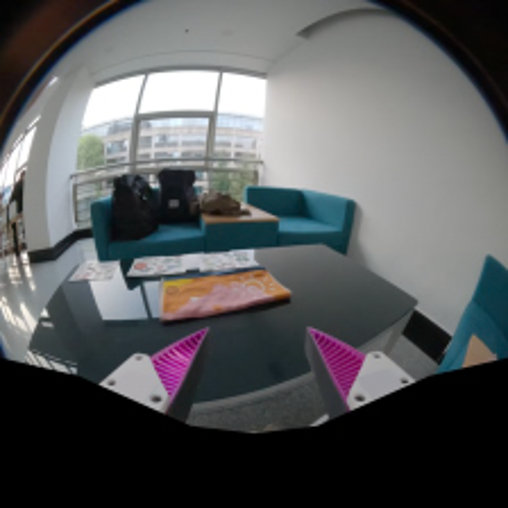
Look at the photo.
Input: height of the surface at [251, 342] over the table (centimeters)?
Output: 0.0 centimetres
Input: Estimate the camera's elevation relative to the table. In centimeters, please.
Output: 31.8 centimetres
